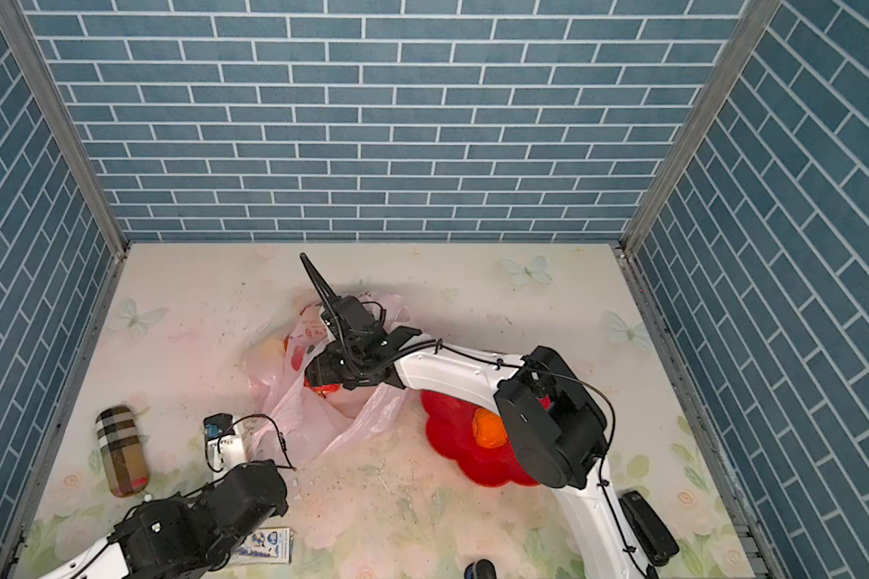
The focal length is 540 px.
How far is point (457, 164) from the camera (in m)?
1.104
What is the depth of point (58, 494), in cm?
87.9
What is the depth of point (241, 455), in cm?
69.4
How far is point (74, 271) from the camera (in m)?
1.074
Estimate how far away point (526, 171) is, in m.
1.119
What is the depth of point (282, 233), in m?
1.258
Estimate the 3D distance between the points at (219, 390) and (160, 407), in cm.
10.7
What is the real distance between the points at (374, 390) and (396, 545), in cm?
24.1
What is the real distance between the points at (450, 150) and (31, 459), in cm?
96.5
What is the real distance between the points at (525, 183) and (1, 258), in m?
0.986
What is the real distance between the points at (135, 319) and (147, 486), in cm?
35.9
